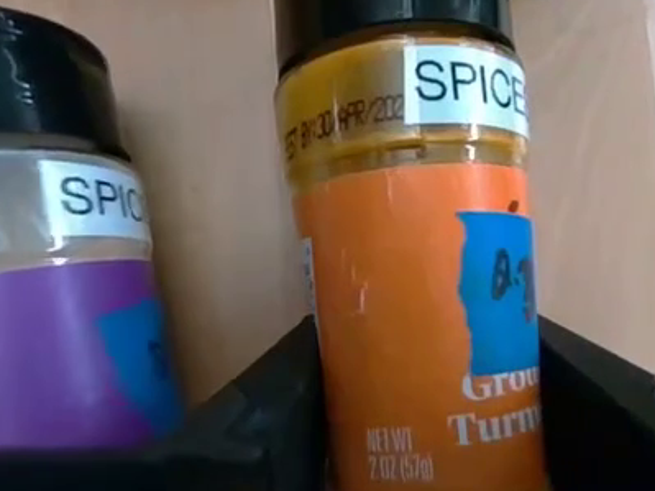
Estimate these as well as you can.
Q: Is the surface at 271,46 nearer the camera than the surface at 404,156, or is it the reverse?
A: the surface at 404,156
Q: How far does the camera sit from the surface at 28,380?
A: 8.3 cm
Q: Seen from the camera, which is farther off, the surface at 206,378 or the surface at 370,429?
A: the surface at 206,378
Q: Estimate how far from the lens the surface at 412,345 is.
A: 8.0 cm
Q: how far away is the surface at 389,435 from the camera in this shot
A: 8.1 cm
